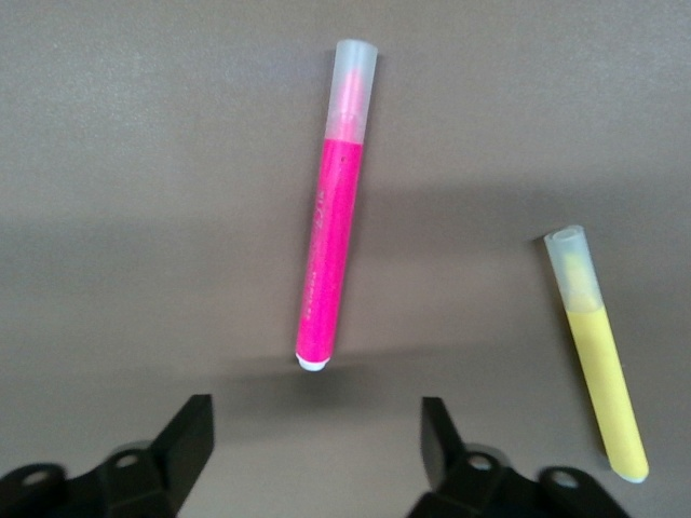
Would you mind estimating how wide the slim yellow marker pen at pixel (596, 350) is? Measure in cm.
1.5 centimeters
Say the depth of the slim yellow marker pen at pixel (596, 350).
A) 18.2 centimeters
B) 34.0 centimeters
A) 18.2 centimeters
